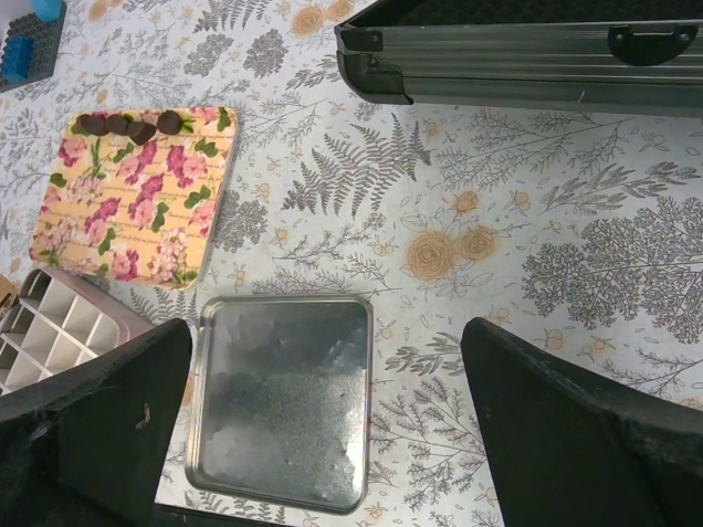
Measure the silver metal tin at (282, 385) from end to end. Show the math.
True span ≈ 18.8 cm
Opposite edges: (273, 502), (290, 296)
Span in the image = √((290 − 273)² + (502 − 296)²) = 207 px
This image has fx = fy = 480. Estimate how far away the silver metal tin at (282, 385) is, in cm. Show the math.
Depth = focal length × true span / span in the image = 480 × 18.8 / 207 = 43.6 cm
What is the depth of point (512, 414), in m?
0.11
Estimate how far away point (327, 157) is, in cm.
48.7
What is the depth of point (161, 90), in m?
0.62
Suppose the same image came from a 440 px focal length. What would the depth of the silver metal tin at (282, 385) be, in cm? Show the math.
Depth = focal length × true span / span in the image = 440 × 18.8 / 207 = 40.0 cm
